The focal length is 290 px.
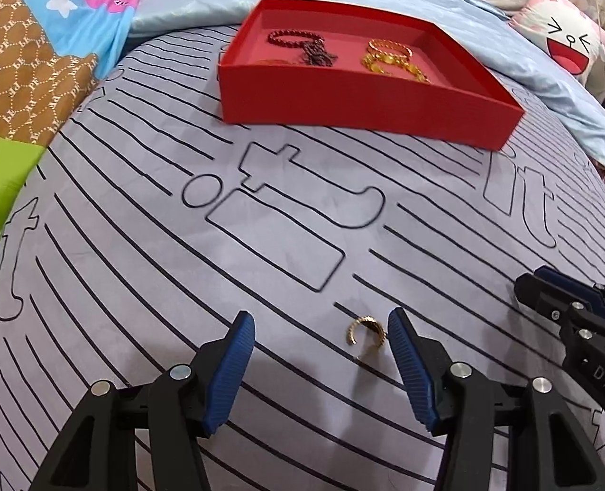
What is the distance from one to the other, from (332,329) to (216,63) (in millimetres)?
279

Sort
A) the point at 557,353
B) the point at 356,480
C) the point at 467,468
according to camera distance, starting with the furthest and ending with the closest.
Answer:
the point at 557,353 > the point at 356,480 > the point at 467,468

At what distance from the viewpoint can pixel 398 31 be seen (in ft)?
1.013

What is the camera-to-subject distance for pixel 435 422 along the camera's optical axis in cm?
6.1

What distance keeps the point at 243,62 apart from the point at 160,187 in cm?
15.2

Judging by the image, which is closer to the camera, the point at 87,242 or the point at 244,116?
the point at 87,242

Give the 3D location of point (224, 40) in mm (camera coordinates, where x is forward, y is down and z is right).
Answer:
(291, -254, -103)

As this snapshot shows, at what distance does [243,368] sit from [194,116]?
19.0 cm

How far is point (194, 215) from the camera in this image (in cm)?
15.7

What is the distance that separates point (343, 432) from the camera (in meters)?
0.108

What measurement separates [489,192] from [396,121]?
89 mm

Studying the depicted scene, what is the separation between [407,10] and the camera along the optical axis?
14.24 inches

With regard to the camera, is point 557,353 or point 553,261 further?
point 553,261

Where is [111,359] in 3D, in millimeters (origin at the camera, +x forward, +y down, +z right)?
(113, 56, -94)

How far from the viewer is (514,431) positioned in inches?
2.14

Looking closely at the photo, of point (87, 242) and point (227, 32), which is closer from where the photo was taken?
point (87, 242)

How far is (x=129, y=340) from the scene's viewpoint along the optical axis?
11.9 cm

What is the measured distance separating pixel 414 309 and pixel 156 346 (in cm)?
12.8

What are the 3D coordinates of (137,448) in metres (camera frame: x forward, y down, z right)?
(0.093, 0.092, -0.077)

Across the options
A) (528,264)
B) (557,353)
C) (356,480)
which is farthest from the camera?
(528,264)

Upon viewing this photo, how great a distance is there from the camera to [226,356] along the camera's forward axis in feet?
0.275

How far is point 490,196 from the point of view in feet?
0.601
